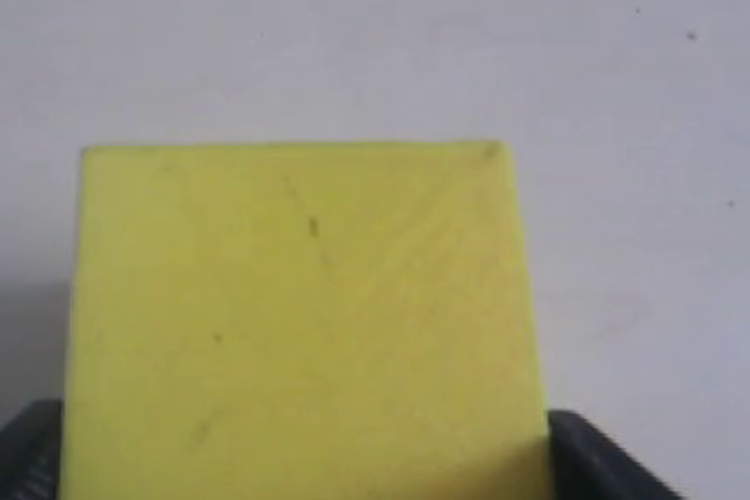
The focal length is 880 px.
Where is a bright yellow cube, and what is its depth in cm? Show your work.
Location: (306, 409)
Endpoints: (69, 383), (538, 375)
Apparent span = √((538 - 69)² + (383 - 375)²) = 469 px
Real span ≈ 5.3 cm
Distance = focal length · real span / apparent span = 880 · 5.3 / 469 = 9.9 cm
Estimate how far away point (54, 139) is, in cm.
18.7
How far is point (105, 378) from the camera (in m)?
0.10
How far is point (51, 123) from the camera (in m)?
0.19
